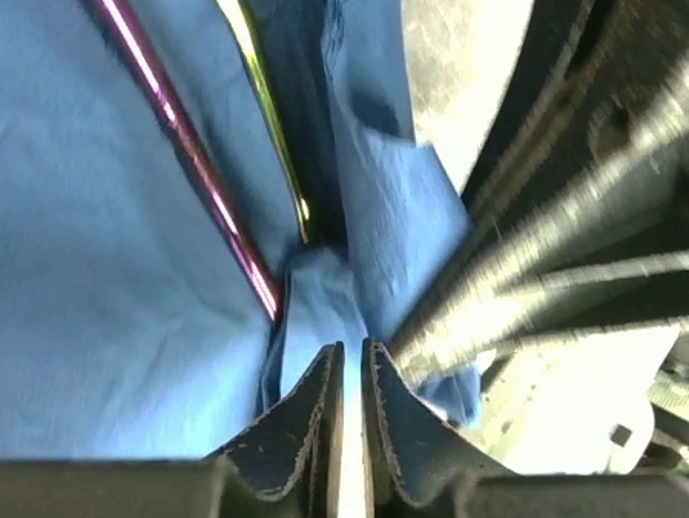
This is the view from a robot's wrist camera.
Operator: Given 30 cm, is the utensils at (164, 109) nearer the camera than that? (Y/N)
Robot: Y
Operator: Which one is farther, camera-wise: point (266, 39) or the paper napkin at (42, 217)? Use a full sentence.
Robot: Ranking point (266, 39) and the paper napkin at (42, 217) by depth, the farther comes out as point (266, 39).
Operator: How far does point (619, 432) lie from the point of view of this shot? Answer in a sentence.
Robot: The distance from the camera to point (619, 432) comes out to 81.5 cm.
